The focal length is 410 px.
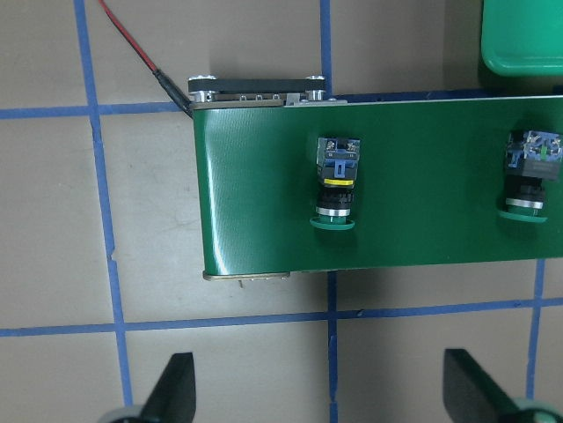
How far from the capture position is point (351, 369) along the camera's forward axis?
0.485 meters

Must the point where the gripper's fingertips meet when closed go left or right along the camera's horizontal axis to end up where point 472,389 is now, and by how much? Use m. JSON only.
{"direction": "right", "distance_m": 0.044}

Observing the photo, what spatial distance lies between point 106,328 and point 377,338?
31.3 centimetres

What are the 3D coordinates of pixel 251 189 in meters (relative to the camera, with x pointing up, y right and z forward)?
(0.019, -0.031, 0.365)

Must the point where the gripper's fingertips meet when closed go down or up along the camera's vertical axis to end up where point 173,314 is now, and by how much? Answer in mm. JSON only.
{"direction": "down", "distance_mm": 59}

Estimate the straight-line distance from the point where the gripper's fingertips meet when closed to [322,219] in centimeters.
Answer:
20.3

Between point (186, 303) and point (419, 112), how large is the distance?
31.6 centimetres

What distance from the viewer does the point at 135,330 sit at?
1.526 feet

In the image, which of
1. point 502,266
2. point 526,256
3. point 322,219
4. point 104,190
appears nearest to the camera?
point 322,219

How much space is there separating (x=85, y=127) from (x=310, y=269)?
270 millimetres

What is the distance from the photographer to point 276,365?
1.577 feet

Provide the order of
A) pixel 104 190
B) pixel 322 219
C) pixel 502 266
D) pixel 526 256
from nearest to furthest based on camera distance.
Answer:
pixel 322 219 → pixel 526 256 → pixel 104 190 → pixel 502 266

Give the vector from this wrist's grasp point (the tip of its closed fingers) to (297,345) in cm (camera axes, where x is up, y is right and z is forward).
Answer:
(-10.0, 0.3, 31.6)

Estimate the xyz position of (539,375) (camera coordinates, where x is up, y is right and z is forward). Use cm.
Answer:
(-20.2, 31.2, 49.7)

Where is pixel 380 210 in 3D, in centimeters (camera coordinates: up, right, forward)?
(0.1, 8.7, 37.4)

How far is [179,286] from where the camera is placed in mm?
456

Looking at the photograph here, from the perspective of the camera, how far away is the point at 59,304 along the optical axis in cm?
45.5

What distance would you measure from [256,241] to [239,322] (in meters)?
0.141

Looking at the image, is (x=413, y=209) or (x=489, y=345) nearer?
(x=413, y=209)

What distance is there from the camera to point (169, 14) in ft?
1.310

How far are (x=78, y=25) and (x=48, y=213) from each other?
7.68 inches

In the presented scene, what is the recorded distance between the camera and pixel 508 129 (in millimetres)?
366

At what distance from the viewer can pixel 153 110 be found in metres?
0.416

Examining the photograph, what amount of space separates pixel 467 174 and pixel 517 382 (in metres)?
0.299

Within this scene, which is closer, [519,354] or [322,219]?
[322,219]

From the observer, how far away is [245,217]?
1.209 ft

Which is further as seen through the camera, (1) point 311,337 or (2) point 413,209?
(1) point 311,337
